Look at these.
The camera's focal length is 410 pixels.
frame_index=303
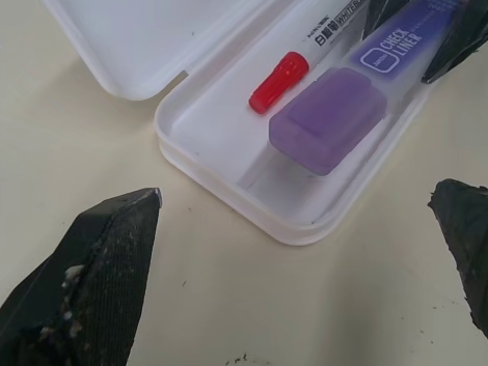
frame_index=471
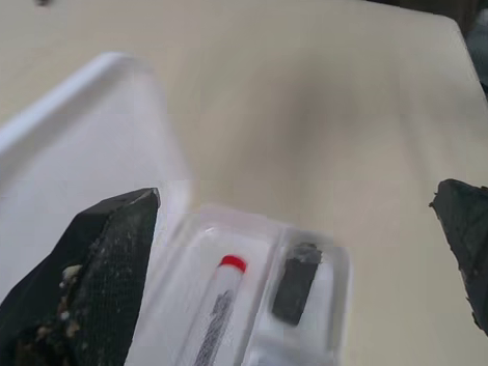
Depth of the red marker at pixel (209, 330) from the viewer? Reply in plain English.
From the viewpoint of this photo, the red marker at pixel (209, 330) is 19.1 centimeters away.

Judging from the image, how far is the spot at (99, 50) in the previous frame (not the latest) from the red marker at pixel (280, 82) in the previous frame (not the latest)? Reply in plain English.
The Euclidean distance from the spot at (99, 50) in the previous frame (not the latest) to the red marker at pixel (280, 82) in the previous frame (not the latest) measures 7.7 centimeters.

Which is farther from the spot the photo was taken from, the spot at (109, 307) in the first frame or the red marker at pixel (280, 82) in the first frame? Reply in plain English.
Depth comparison of the spot at (109, 307) in the first frame and the red marker at pixel (280, 82) in the first frame: the farther is the red marker at pixel (280, 82) in the first frame.

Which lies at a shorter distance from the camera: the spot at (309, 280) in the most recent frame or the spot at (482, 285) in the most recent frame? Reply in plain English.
In the comparison between the spot at (309, 280) in the most recent frame and the spot at (482, 285) in the most recent frame, the closer to the camera is the spot at (482, 285) in the most recent frame.

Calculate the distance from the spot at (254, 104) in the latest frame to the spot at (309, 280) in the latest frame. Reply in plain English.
The vector from the spot at (254, 104) in the latest frame to the spot at (309, 280) in the latest frame has a length of 16.8 centimeters.

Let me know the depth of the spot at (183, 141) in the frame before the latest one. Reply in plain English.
The spot at (183, 141) in the frame before the latest one has a depth from the camera of 18.0 centimeters.

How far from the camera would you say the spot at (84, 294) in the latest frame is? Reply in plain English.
The spot at (84, 294) in the latest frame sits 6.5 centimeters from the camera.

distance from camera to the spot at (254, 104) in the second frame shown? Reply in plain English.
The estimated depth of the spot at (254, 104) in the second frame shown from the camera is 33.4 centimeters.

